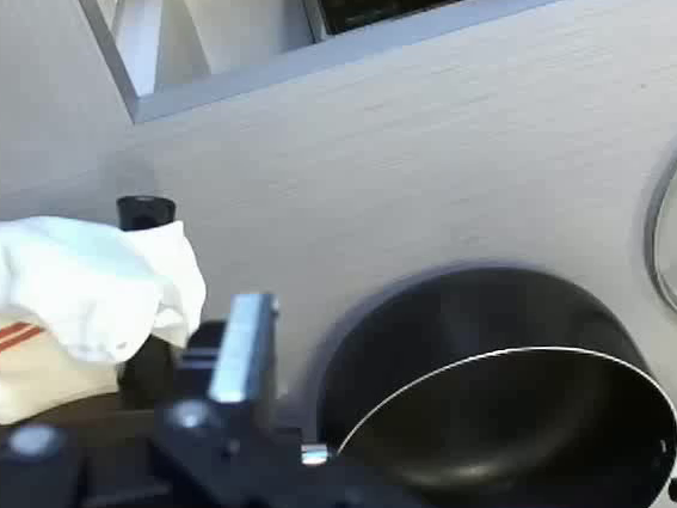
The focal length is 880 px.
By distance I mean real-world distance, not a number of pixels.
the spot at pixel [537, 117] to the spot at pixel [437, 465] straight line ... 0.313 m
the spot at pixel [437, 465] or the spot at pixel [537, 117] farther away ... the spot at pixel [437, 465]
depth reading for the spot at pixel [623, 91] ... 0.563 m
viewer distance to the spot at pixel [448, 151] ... 0.575 m
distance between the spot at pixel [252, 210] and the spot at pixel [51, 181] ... 0.130 m
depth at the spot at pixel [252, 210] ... 0.588 m
